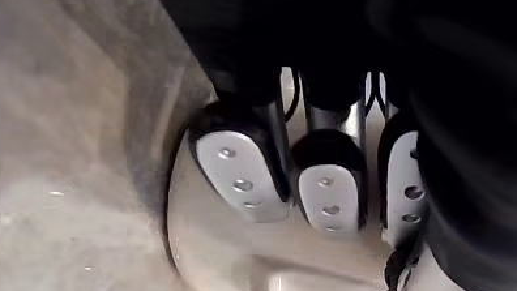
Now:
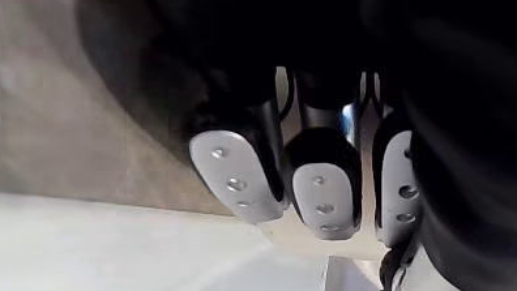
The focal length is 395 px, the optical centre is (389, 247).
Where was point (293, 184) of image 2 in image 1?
on the gripper
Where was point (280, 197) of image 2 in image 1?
on the gripper
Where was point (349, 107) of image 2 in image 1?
on the gripper
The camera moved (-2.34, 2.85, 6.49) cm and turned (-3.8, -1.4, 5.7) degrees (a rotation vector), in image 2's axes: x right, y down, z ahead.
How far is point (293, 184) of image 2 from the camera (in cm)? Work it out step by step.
In image 1: it moves with the camera, so can't triangulate
Estimated depth ~ 10.6 cm
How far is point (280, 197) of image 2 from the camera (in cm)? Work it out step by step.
In image 1: it moves with the camera, so can't triangulate
Estimated depth ~ 12.0 cm
